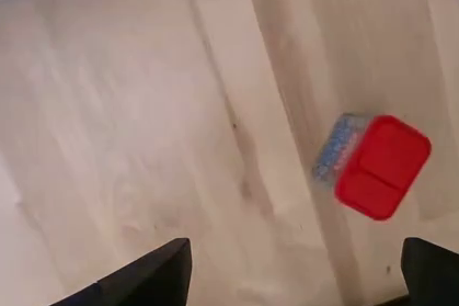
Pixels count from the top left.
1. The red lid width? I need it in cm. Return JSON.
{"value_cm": 4.4}
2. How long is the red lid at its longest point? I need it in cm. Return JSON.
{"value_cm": 6.4}
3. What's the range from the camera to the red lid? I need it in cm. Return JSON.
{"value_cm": 23.3}
